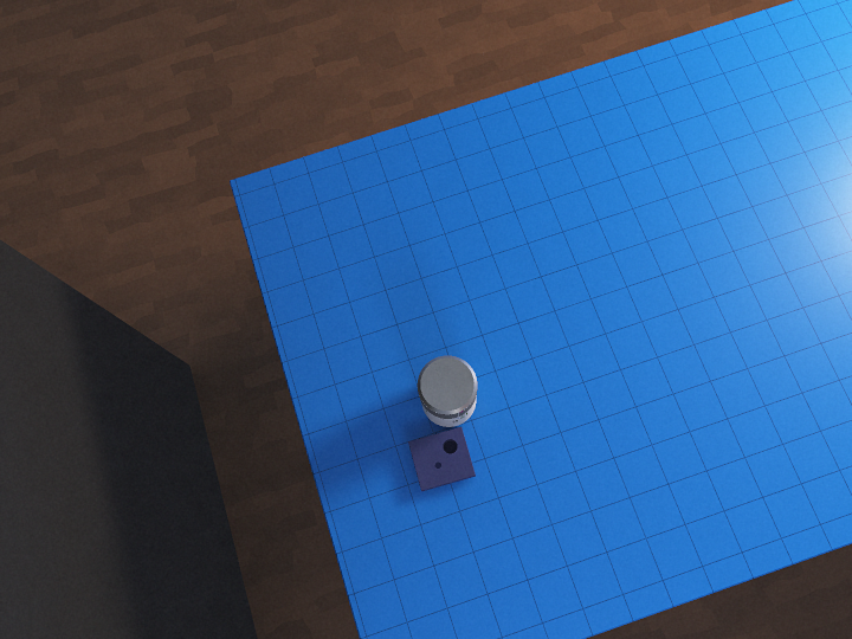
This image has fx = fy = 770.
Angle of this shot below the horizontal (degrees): 73°
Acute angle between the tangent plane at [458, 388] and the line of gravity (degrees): 90°
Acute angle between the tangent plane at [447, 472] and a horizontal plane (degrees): 1°
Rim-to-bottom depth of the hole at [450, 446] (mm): 17 mm
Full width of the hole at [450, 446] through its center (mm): 19 mm
